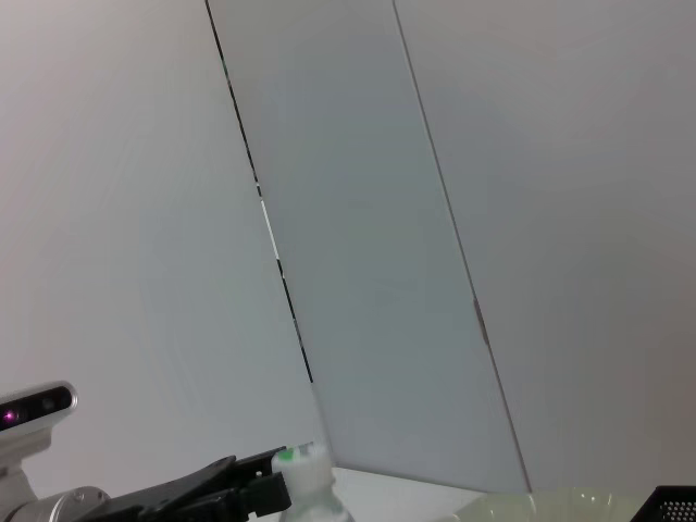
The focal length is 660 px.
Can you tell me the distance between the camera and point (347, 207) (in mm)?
828

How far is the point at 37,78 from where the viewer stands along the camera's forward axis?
2.869ft

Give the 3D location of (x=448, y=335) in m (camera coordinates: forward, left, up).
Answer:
(0.721, -0.102, -0.080)

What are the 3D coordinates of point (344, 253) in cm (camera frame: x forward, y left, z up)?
(85.8, 1.5, 1.1)

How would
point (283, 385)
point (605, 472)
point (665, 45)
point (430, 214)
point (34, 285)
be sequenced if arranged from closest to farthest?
point (665, 45) < point (605, 472) < point (430, 214) < point (34, 285) < point (283, 385)

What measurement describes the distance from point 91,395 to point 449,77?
23.58 inches

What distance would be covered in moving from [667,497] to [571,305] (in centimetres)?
23.3

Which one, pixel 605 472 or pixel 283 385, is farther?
pixel 283 385

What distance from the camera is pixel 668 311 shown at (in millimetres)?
501

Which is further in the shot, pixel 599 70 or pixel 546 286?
pixel 546 286

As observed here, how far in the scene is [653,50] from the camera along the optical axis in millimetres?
464

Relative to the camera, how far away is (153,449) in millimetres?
889

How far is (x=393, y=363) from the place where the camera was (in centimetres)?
82.3

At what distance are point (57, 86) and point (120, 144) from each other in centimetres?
10.6

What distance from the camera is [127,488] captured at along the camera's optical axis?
865mm

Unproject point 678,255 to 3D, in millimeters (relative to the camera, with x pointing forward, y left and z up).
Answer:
(484, -235, 5)

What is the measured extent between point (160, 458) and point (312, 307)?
0.950 feet

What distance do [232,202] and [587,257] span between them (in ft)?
1.930

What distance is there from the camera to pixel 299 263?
37.93 inches

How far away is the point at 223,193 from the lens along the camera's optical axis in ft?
3.234

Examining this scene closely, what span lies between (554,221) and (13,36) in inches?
28.69

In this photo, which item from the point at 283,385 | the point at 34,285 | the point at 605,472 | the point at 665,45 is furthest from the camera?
the point at 283,385

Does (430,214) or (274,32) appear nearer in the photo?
(430,214)
